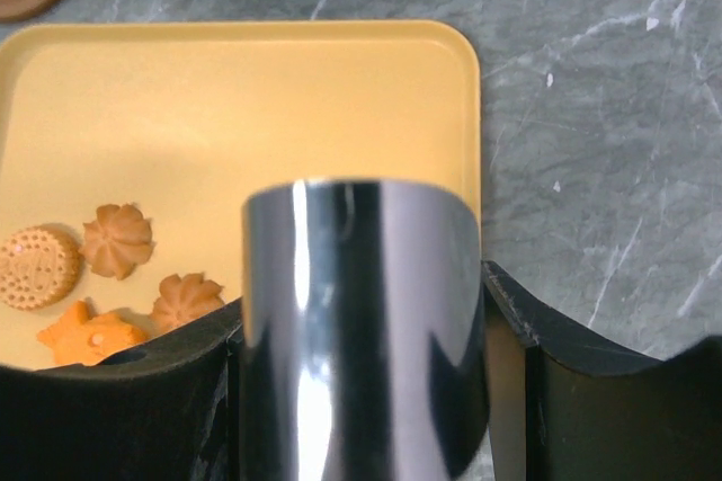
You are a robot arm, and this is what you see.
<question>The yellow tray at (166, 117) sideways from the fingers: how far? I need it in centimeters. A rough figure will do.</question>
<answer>Left 15cm.</answer>
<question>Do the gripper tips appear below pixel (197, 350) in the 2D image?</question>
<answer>No.</answer>
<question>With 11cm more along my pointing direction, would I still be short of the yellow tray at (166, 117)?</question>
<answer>Yes.</answer>
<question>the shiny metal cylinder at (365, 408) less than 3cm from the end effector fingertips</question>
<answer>No.</answer>
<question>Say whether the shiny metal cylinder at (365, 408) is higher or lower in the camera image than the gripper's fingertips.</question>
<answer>Lower.</answer>
